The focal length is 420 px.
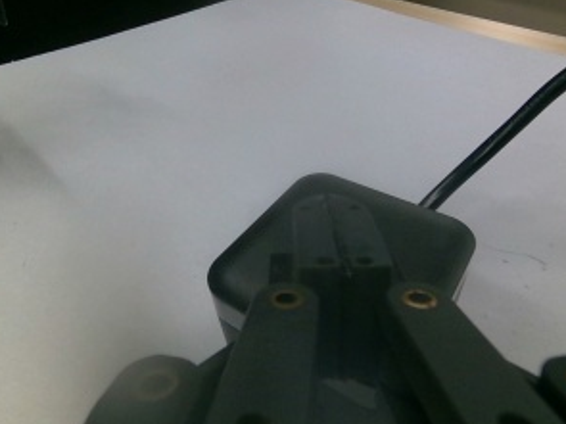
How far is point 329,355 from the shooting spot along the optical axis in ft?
0.251

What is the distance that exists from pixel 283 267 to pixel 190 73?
0.295 meters

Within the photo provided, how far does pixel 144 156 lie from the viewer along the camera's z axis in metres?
0.259

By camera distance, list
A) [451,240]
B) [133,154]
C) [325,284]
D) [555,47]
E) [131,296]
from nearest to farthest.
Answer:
[325,284] → [451,240] → [131,296] → [133,154] → [555,47]

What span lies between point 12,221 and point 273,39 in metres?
0.269

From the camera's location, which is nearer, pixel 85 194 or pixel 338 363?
pixel 338 363

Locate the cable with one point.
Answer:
(543, 102)

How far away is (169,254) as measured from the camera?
0.197 metres

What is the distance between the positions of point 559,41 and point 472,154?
1.022 feet

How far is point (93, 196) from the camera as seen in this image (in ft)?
0.765

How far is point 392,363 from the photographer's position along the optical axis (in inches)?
2.75

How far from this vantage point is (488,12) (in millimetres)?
1251

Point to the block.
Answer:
(434, 246)

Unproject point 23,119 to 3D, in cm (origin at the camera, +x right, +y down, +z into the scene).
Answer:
(-19.0, -6.8, 30.7)

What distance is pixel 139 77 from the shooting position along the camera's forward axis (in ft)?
1.138

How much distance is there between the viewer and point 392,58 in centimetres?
33.5

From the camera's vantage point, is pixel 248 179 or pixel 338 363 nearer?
pixel 338 363

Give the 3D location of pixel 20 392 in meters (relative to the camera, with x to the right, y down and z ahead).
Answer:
(-0.095, 0.065, 0.152)

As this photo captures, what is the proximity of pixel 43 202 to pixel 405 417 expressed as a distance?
0.755ft
